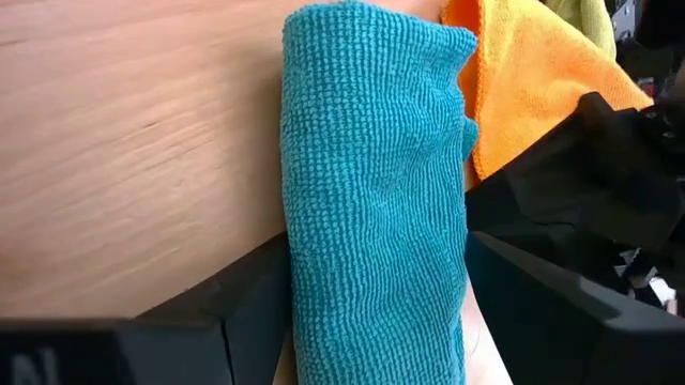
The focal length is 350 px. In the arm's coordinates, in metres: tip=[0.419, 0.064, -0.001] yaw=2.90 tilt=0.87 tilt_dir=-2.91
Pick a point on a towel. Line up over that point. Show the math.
Towel: at (375, 182)
Where the gripper would land: (378, 251)
Gap right in the picture ≈ -0.014 m
Gap up in the picture ≈ 0.021 m
Picture right, in the arm's axes = (cos(yaw), sin(yaw)) = (cos(2.90), sin(2.90)) = (-0.971, 0.239)
Picture up, in the arm's axes = (-sin(yaw), cos(yaw)) = (-0.239, -0.971)
Move = gap right × picture right + gap up × picture up = -0.014 × (-0.971, 0.239) + 0.021 × (-0.239, -0.971) = (0.009, -0.024) m
New position = tip + move = (0.419, 0.064) + (0.009, -0.024) = (0.428, 0.040) m
Distance to move = √(0.009² + (-0.024)²) = 0.026 m
Already lined up (within 0.02 m)? 0.026 ≥ 0.02, so no
